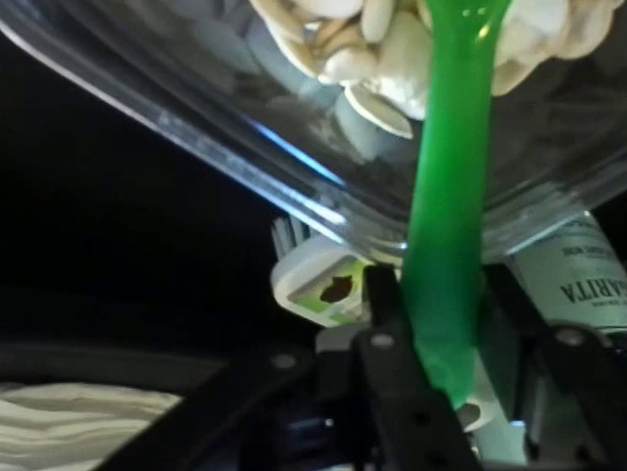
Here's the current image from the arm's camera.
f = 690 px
Question: Give the depth of the container at 160,115 relative to the camera. (Unit: millimetres) Roughly is fine. Write numbers in words.
Answer: One hundred eighty-six millimetres.

Question: Which is farther out, the green spoon at 457,120 or the spot at 64,150?
Answer: The spot at 64,150.

Question: Give me the depth of the spot at 57,328. (Unit: millimetres) Roughly is fine. Write numbers in words.
Answer: Two hundred twenty-five millimetres.

Question: The spot at 591,462 is how far from the camera (millimetres)? Roughly is fine. Write numbers in words.
Answer: Ninety-six millimetres.

Question: Distance of the spot at 36,102 from camera < 400 millimetres? Yes or no?
Answer: Yes.

